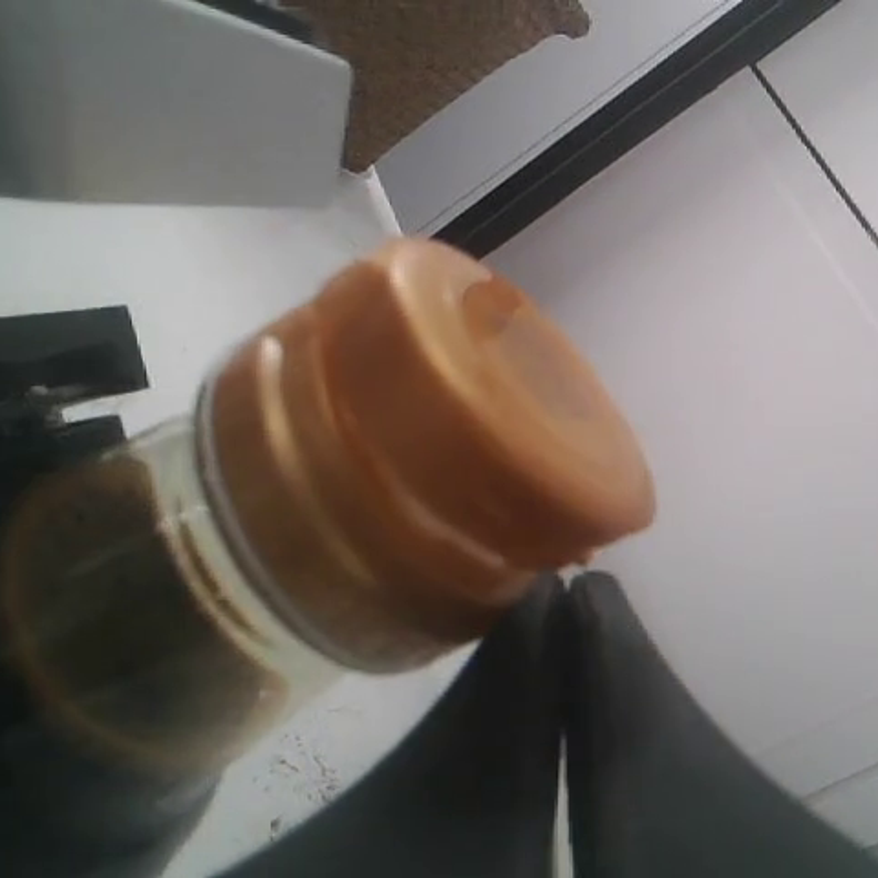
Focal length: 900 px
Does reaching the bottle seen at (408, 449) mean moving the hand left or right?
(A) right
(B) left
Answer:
B
